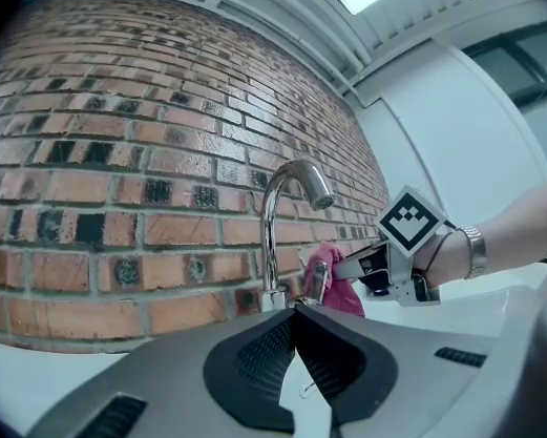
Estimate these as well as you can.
what is distance of the faucet near x=270, y=234 to the camera
Measure in m.
Answer:
0.231
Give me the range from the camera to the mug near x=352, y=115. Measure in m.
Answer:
Not found.
